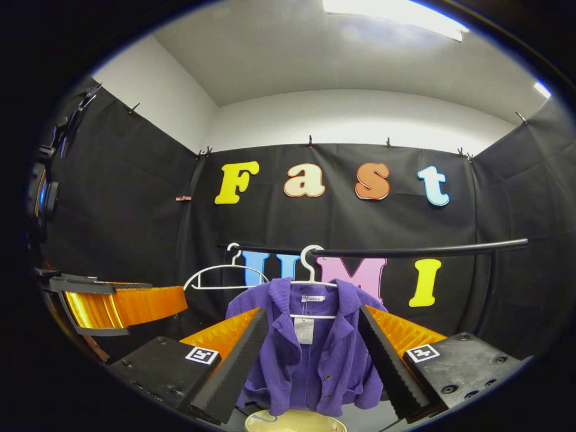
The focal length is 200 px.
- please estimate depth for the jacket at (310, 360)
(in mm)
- The jacket at (310, 360) appears at a camera distance of 351mm.
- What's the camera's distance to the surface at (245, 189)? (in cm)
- Measured from the camera, the surface at (245, 189) is 115.1cm away.
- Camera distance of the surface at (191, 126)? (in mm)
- The camera sees the surface at (191, 126) at a depth of 1642mm.
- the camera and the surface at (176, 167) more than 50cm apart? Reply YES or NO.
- YES.
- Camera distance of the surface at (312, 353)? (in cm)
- The camera is separated from the surface at (312, 353) by 35.8cm.
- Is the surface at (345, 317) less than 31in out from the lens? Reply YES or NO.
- YES.
